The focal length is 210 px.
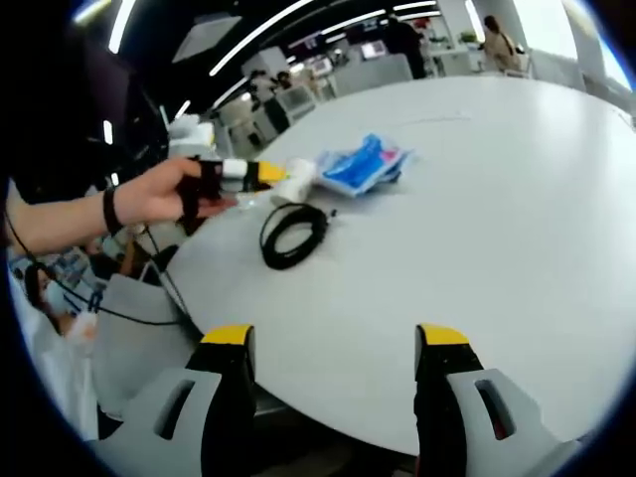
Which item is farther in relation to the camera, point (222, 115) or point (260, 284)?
point (222, 115)

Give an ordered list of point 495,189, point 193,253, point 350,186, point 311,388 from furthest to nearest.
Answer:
point 193,253 → point 350,186 → point 495,189 → point 311,388

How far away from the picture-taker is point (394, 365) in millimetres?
142

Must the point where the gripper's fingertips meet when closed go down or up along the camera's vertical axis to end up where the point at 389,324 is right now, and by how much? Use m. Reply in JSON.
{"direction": "down", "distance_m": 0.025}

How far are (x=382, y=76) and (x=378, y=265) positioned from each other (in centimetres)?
112.4

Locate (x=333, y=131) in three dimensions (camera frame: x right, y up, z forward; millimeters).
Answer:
(17, 306, 582)

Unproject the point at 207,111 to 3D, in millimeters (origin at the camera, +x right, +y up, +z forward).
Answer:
(-2770, 2798, 3668)

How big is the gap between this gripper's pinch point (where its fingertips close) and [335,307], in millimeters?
79

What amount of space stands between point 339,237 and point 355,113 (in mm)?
560

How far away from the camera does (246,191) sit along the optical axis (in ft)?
0.924

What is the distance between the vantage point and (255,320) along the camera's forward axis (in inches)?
9.18

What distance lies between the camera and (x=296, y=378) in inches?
6.50

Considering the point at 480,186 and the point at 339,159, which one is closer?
the point at 480,186

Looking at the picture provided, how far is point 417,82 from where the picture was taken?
697 mm

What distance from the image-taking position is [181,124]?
21.2 centimetres

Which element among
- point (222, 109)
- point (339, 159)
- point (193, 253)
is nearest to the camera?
point (339, 159)

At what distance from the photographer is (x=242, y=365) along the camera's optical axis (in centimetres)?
6.9

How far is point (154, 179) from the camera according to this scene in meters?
0.188

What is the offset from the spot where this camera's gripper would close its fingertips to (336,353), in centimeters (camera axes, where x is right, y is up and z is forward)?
(-0.3, -5.4, 4.2)

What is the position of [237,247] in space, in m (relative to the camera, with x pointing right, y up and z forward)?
(-0.168, -0.027, 0.366)

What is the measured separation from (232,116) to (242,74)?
101.2cm

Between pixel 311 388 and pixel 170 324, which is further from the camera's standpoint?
pixel 170 324

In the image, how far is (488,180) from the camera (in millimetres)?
218

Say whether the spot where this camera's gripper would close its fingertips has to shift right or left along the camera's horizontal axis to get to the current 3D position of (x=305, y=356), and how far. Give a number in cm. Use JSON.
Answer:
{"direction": "left", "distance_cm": 3.3}

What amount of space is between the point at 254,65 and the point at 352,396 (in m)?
4.704

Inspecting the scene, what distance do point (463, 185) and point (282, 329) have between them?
0.287m

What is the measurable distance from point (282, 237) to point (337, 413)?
0.256m
